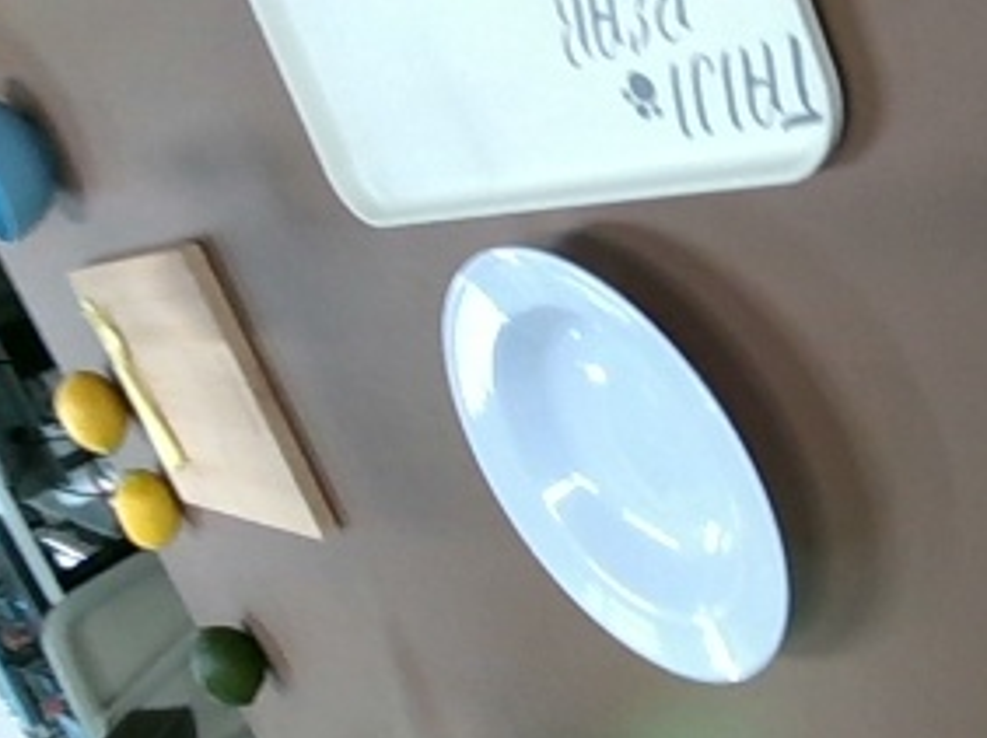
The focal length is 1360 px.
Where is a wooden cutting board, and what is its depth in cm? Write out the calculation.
Location: (190, 375)
Opposite edges: (132, 255), (268, 528)
Size in the image = √((268 - 132)² + (528 - 255)²) = 305 px
Actual size ≈ 24.2 cm
Depth = focal length · actual size / size in the image = 1360 · 24.2 / 305 = 107.9 cm
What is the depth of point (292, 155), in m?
0.787
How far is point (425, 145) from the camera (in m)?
0.659
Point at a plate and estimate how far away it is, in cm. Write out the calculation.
Location: (610, 456)
Opposite edges: (477, 256), (754, 672)
Size in the image = √((754 - 477)² + (672 - 256)²) = 500 px
Actual size ≈ 21.7 cm
Depth = focal length · actual size / size in the image = 1360 · 21.7 / 500 = 59.0 cm
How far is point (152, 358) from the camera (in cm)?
112.5
